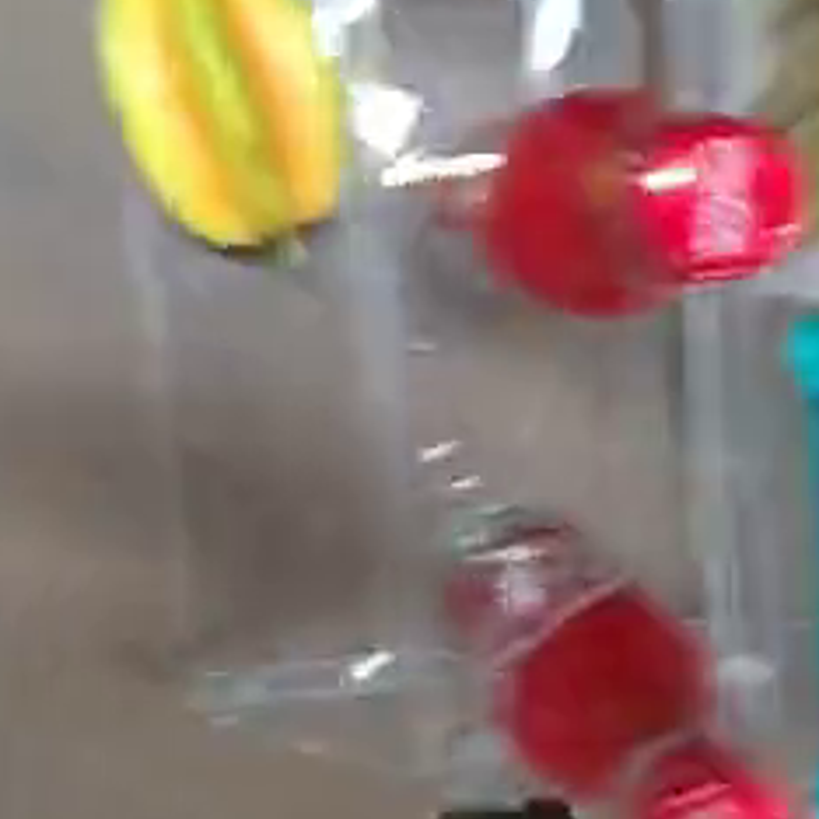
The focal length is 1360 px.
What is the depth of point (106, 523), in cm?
49.6
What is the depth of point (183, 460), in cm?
49.3
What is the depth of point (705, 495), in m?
0.494
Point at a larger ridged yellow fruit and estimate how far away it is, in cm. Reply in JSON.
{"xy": [222, 92], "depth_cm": 40.9}
